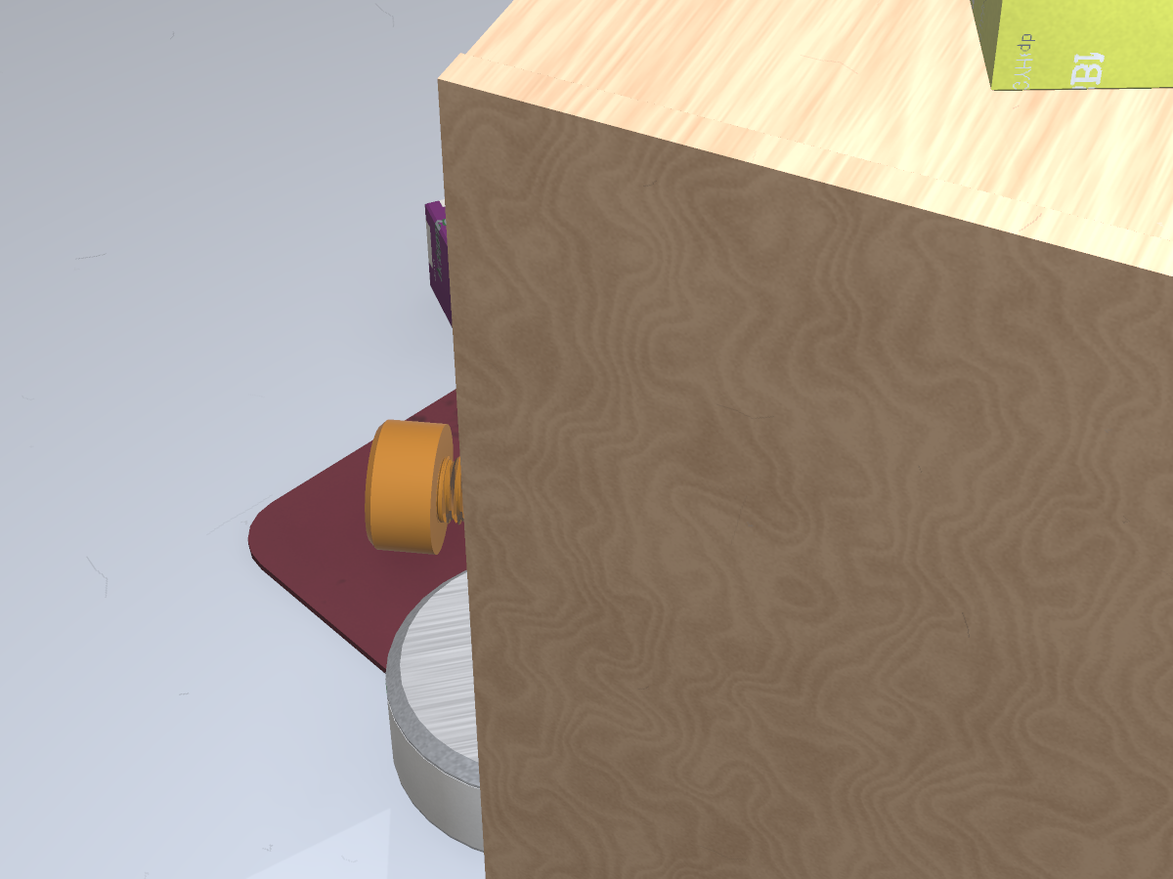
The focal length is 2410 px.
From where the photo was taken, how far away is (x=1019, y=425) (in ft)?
1.148

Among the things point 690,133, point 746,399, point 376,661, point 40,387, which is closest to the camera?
point 690,133

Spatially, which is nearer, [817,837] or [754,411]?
[754,411]

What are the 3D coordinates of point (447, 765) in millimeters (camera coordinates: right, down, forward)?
(-35, 82, 606)

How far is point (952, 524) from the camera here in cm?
36.9

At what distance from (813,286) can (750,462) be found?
4.0 cm

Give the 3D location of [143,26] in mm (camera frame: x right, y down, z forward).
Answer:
(-168, -156, 913)

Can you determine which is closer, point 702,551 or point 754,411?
point 754,411

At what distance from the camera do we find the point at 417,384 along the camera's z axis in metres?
0.763

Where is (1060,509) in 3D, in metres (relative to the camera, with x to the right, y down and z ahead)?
(0.070, 0.010, 0.357)

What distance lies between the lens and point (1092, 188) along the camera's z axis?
0.336 m

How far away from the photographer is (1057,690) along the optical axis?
15.03 inches

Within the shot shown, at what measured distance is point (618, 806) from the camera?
1.488ft

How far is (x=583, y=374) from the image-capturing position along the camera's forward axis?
15.08 inches

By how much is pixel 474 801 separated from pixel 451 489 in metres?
0.114

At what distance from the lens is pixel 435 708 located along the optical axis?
2.020 feet

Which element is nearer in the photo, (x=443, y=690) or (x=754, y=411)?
(x=754, y=411)

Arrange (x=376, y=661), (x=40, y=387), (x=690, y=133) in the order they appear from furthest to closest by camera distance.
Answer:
(x=40, y=387) > (x=376, y=661) > (x=690, y=133)

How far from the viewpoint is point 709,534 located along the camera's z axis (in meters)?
0.394

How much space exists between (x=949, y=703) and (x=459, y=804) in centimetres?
24.0

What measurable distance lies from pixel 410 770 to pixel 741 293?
0.294m

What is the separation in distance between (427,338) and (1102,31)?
45.2 centimetres

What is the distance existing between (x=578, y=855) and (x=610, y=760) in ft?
0.109
